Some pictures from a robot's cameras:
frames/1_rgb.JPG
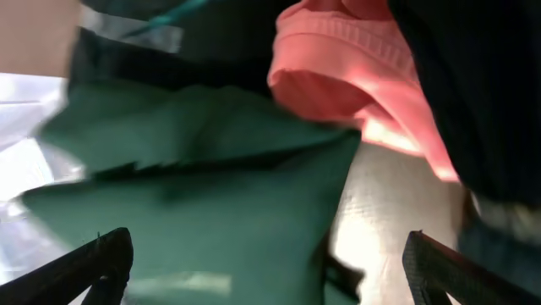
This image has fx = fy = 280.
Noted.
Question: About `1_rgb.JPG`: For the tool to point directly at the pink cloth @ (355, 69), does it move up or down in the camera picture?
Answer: Up

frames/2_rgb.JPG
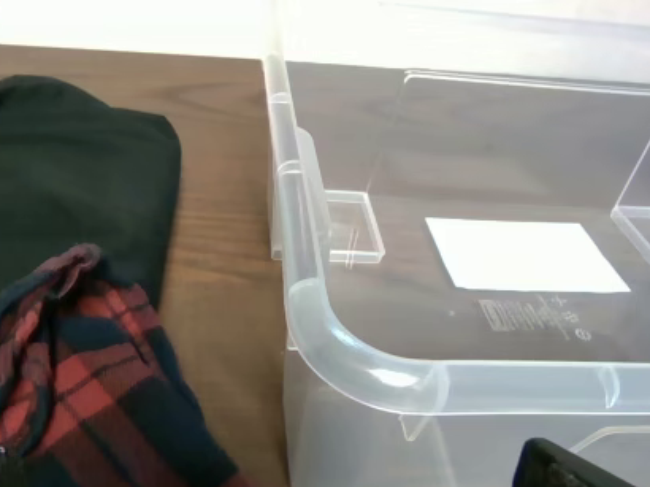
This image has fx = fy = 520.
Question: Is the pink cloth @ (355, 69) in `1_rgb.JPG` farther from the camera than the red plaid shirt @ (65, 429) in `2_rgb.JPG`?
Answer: Nope

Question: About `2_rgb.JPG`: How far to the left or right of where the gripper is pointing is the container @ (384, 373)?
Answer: Right: 1.2 in

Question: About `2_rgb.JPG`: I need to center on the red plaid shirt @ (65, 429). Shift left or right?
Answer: Left

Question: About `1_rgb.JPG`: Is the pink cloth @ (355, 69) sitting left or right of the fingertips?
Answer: Right

